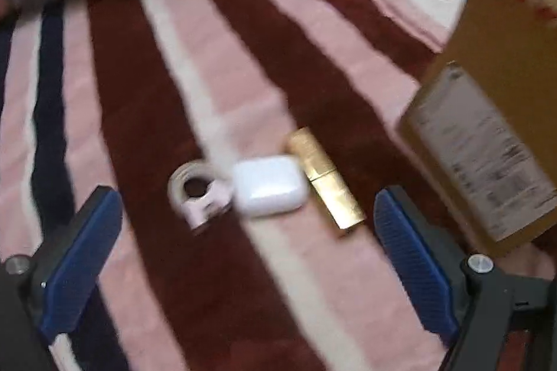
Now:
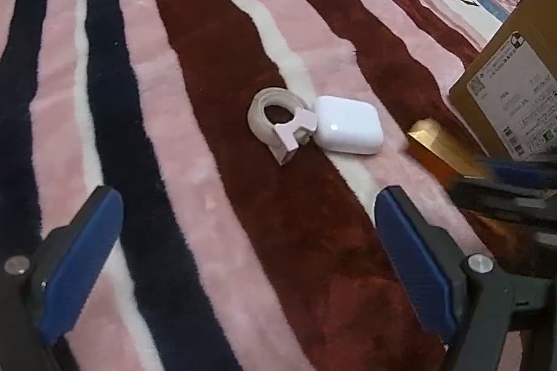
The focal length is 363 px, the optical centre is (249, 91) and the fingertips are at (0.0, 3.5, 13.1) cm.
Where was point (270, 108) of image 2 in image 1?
[189, 181]
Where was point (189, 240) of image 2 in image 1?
[111, 309]
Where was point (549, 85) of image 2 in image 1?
[492, 121]
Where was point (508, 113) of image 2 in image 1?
[456, 148]
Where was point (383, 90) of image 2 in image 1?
[318, 135]
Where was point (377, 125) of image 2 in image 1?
[299, 182]
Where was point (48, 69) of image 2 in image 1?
[4, 163]
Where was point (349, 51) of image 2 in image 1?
[279, 99]
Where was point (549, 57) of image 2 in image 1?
[490, 89]
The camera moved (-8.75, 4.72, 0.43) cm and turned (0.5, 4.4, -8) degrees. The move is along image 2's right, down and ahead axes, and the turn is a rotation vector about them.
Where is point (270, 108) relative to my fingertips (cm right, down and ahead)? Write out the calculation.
In image 1: (189, 181)
Lens distortion: small
Corrected for the turn = (189, 181) rotated by (-0.5, -4.4, 8) degrees = (147, 175)
Disparity in x = 147 - 270 = -123 px
Pixels from centre = 147 - 249 = -102 px
Depth = (focal length * move right - pixels from centre * move ahead) / disparity = (363 * (-8.75) - (-102) * 0.43) / (-123) = (-3176.25 - (-43.86)) / (-123) = -3132.39 / (-123) = 25.5 cm
Right of the camera = (x - centre x) * depth / focal length = (270 - 249) * 25.5 / 363 = 1.5 cm
Down from the camera = (y - centre y) * depth / focal length = (108 - 91) * 25.5 / 363 = 1.2 cm
From the fingertips = (right, down, depth) - fingertips = (1.5, 1.2, 25.5) - (0.0, 3.5, 13.1) = (1.5, -2.3, 12.4) cm
Is that point where the fingertips would close? no
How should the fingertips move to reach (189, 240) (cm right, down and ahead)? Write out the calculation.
In image 1: (111, 309)
Lens distortion: too large to triangulate
Depth by eye ~ 17.2 cm
Right of the camera ~ -3.0 cm
Down from the camera ~ 7.6 cm
From the fingertips = (right, down, depth) - fingertips = (-3.0, 7.6, 17.2) - (0.0, 3.5, 13.1) = (-3.0, 4.1, 4.1) cm
Is that point where the fingertips would close? no
